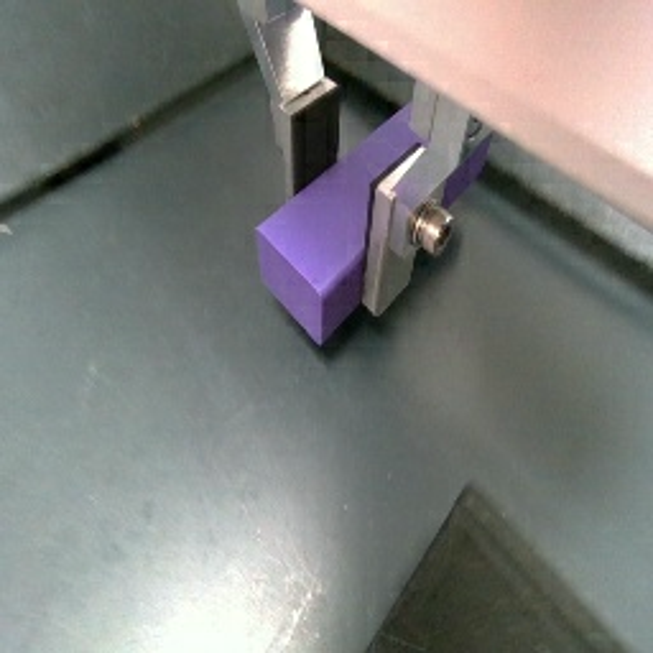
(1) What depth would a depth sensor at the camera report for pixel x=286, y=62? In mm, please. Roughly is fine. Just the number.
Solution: 131
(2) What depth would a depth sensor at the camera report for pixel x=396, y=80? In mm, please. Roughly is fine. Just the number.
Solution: 211
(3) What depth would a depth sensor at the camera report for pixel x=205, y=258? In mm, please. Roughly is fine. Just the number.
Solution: 174
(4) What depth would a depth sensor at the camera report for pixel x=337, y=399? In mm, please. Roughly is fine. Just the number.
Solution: 142
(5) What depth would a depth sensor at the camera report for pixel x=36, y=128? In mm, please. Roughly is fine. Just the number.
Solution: 187
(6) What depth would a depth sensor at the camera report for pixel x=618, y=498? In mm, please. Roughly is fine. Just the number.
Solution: 125
